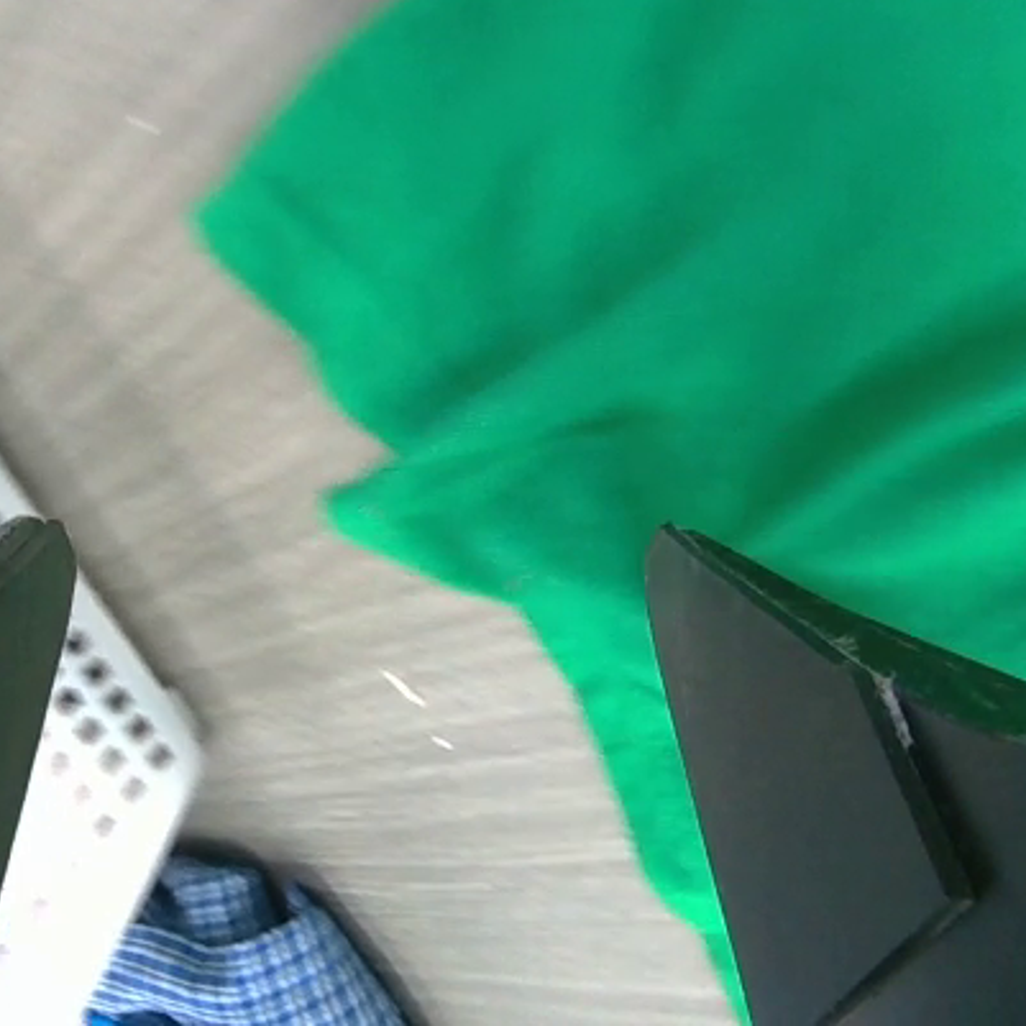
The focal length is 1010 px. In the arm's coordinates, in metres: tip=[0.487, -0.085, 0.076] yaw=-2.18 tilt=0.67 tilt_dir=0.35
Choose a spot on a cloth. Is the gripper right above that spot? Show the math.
Cloth: at (221, 950)
Spot straight below the gripper: (519, 394)
Error right in the picture ≈ -0.074 m
Error up in the picture ≈ -0.208 m
Picture right, in the arm's axes = (cos(yaw), sin(yaw)) = (cos(-2.18), sin(-2.18)) = (-0.572, -0.820)
Picture up, in the arm's axes = (-sin(yaw), cos(yaw)) = (0.820, -0.572)
Move = error right × picture right + error up × picture up = -0.074 × (-0.572, -0.820) + (-0.208) × (0.820, -0.572) = (-0.128, 0.180) m
Target = tip + move = (0.487, -0.085) + (-0.128, 0.180) = (0.359, 0.095) m
Distance to move = √((-0.128)² + 0.180²) = 0.221 m
Lined up (within 0.02 m)? 0.221 ≥ 0.02, so no
